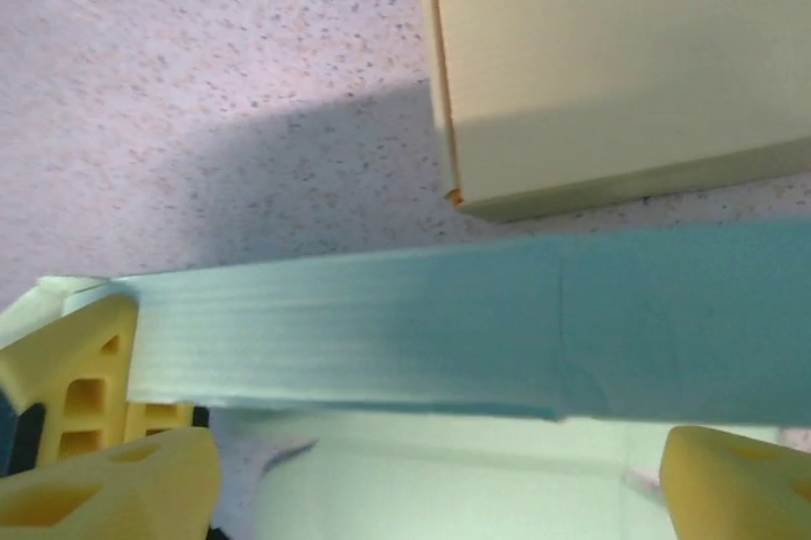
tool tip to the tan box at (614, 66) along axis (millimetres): 92
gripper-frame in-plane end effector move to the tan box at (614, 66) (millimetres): right 51 and up 55
